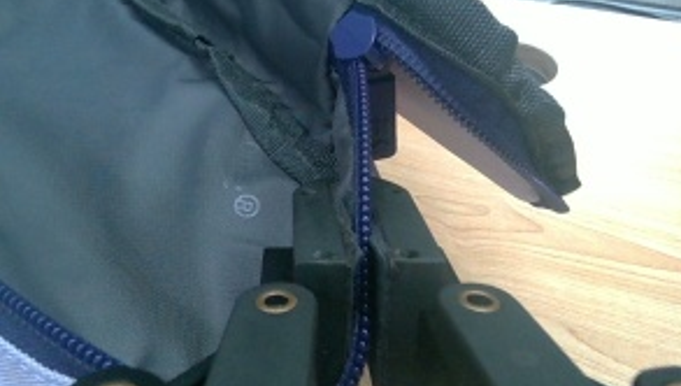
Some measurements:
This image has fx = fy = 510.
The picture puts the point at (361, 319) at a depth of 8.5 centimeters.
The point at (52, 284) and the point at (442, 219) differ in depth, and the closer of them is the point at (52, 284).
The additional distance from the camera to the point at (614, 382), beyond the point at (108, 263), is 7.9 centimeters.
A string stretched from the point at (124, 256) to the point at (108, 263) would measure 0.4 centimeters.
